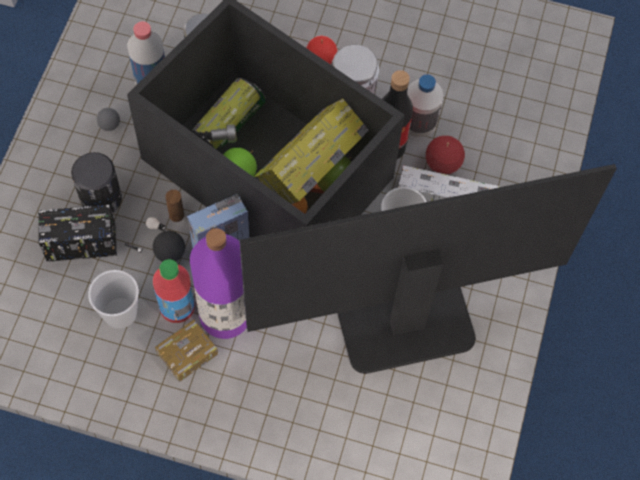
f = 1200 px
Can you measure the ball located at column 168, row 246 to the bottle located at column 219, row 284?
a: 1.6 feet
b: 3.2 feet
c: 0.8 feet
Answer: c
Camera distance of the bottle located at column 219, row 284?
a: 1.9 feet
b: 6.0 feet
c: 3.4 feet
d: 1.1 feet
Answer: b
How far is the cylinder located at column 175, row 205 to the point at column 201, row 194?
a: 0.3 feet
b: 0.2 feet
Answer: b
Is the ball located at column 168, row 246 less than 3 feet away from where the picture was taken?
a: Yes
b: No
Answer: b
